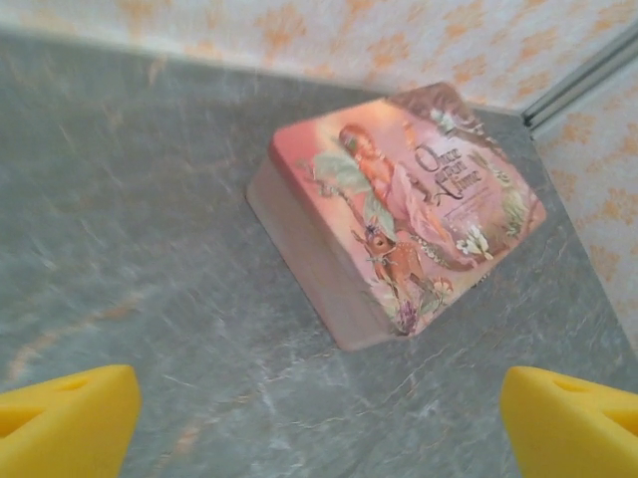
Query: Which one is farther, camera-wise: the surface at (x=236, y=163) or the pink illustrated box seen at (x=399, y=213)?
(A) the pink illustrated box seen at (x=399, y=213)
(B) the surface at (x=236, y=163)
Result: (B)
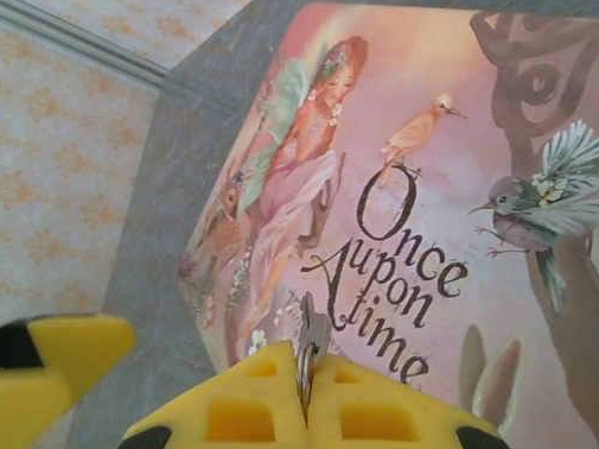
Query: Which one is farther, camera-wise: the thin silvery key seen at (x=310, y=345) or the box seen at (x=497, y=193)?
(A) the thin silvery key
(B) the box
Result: (B)
